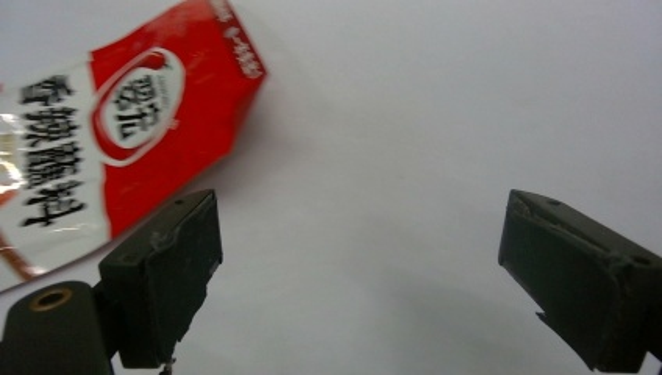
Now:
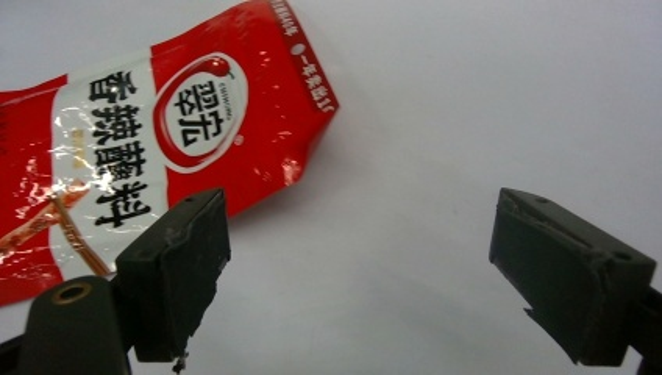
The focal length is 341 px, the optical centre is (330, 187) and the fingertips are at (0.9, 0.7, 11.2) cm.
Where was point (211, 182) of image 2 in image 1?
[147, 170]
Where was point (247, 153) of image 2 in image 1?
[182, 136]
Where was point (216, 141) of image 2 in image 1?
[153, 130]
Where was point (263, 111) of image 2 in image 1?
[198, 96]
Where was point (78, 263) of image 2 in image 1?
[2, 265]
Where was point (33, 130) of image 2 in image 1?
out of view
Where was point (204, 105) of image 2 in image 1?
[141, 98]
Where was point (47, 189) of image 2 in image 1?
out of view
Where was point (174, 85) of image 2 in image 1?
[112, 83]
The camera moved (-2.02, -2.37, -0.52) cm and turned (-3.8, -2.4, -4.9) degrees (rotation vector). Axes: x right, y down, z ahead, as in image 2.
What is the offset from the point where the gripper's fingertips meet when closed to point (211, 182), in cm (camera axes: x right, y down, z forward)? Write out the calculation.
In image 1: (147, 170)
Lens distortion: small
With the camera's turn undone = (147, 170) rotated by (3.8, 2.4, 4.9) degrees = (167, 133)
Parallax in y = 133 - 182 = -49 px
Pixels from centre = 133 - 187 = -54 px
Depth = (focal length * move down - pixels from centre * move ahead) / parallax = (341 * (-2.37) - (-54) * (-0.52)) / (-49) = (-808.17 - 28.08) / (-49) = -836.25 / (-49) = 17.1 cm
Right of the camera = (x - centre x) * depth / focal length = (211 - 330) * 17.1 / 341 = -6.0 cm
Down from the camera = (y - centre y) * depth / focal length = (182 - 187) * 17.1 / 341 = -0.3 cm
Offset = (right, down, depth) - fingertips = (-6.0, -0.3, 17.1) - (0.9, 0.7, 11.2) = (-6.9, -1.0, 5.9) cm
Would the fingertips close on that exact spot? no
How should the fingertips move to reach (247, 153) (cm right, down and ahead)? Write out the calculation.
In image 1: (182, 136)
Lens distortion: small
With the camera's turn undone = (182, 136) rotated by (3.8, 2.4, 4.9) degrees = (203, 102)
Parallax in y = 102 - 153 = -51 px
Pixels from centre = 102 - 187 = -85 px
Depth = (focal length * move down - pixels from centre * move ahead) / parallax = (341 * (-2.37) - (-85) * (-0.52)) / (-51) = (-808.17 - 44.2) / (-51) = -852.37 / (-51) = 16.7 cm
Right of the camera = (x - centre x) * depth / focal length = (247 - 330) * 16.7 / 341 = -4.1 cm
Down from the camera = (y - centre y) * depth / focal length = (153 - 187) * 16.7 / 341 = -1.7 cm
Offset = (right, down, depth) - fingertips = (-4.1, -1.7, 16.7) - (0.9, 0.7, 11.2) = (-5.0, -2.4, 5.5) cm
Would the fingertips close on that exact spot? no
